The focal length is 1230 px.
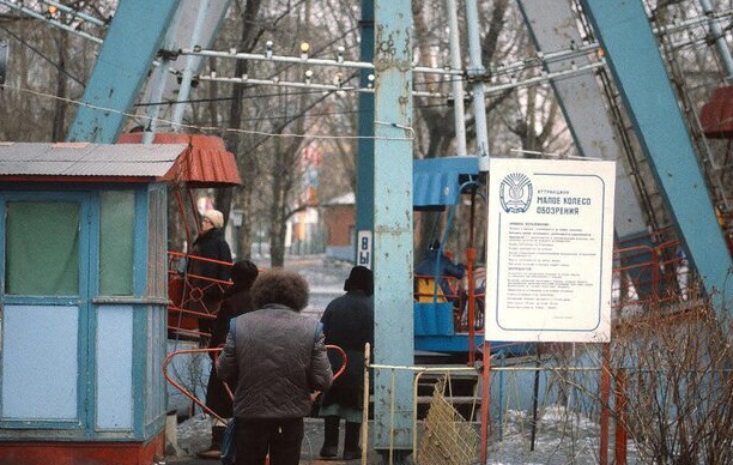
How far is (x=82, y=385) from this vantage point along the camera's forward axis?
10.7 m

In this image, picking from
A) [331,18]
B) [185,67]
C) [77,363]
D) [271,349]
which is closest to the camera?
[271,349]

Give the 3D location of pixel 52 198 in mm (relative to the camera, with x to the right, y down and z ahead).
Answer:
(-2757, -299, 10820)

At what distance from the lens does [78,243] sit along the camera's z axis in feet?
35.6

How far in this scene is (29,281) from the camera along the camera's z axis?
35.4ft

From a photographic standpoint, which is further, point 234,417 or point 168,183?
point 168,183

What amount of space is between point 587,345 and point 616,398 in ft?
4.53

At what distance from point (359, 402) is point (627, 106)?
5.33 m

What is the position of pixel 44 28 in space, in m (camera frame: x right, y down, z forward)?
(-8.80, -5.59, 33.83)

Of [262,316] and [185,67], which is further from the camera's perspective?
[185,67]

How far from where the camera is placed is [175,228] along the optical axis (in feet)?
111

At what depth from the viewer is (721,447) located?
10.2m

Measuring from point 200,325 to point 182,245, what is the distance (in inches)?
937

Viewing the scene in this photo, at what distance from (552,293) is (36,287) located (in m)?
4.52

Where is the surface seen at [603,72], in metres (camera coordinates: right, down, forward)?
(3.98, -2.69, 20.77)

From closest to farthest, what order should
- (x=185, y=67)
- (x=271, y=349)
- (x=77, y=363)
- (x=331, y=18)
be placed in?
(x=271, y=349) → (x=77, y=363) → (x=185, y=67) → (x=331, y=18)

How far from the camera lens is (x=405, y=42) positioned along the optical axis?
1184cm

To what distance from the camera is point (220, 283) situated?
51.5 ft

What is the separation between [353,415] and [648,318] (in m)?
3.23

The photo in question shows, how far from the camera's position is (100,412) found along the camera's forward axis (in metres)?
10.7

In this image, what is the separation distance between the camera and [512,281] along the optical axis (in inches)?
424

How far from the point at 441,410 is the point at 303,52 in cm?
828
